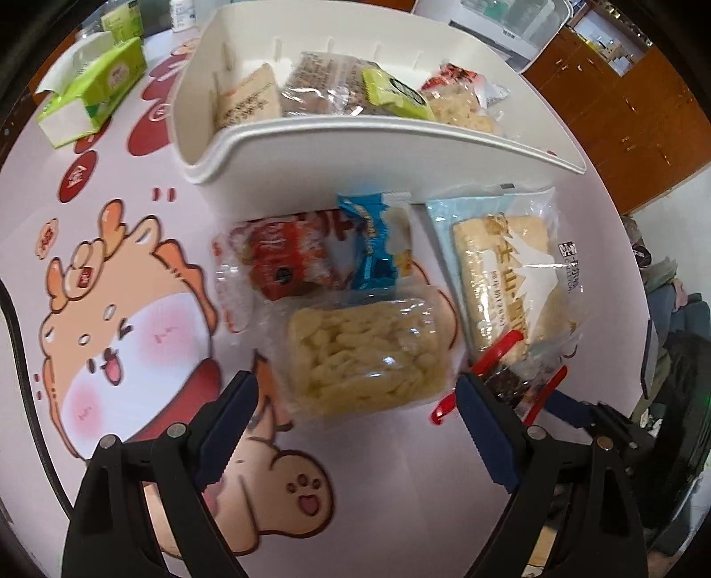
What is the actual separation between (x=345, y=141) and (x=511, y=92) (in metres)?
0.262

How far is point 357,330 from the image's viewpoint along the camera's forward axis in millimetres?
135

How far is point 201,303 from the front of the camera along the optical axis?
0.147m

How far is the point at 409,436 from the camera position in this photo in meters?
0.157

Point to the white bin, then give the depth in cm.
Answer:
[400, 147], 12.0 cm

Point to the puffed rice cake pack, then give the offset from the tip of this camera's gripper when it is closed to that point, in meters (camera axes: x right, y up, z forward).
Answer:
(367, 356), offset (0.007, 0.008, 0.002)

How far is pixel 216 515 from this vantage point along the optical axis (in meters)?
0.116

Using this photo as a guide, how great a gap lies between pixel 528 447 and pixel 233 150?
0.150m

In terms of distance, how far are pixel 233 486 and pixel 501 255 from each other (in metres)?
0.222

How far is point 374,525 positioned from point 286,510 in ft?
0.194

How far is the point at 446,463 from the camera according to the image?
15.7cm

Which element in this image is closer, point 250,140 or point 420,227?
point 250,140

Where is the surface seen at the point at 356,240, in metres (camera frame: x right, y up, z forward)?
(0.002, 0.039, 0.171)

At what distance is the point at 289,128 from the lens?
0.297 feet

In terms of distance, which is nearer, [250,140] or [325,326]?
[250,140]

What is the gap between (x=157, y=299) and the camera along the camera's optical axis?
140 millimetres

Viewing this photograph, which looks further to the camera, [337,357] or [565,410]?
[565,410]

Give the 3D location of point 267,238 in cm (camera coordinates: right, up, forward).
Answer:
(-4.5, 3.3, 13.6)

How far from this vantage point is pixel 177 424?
6.9 centimetres
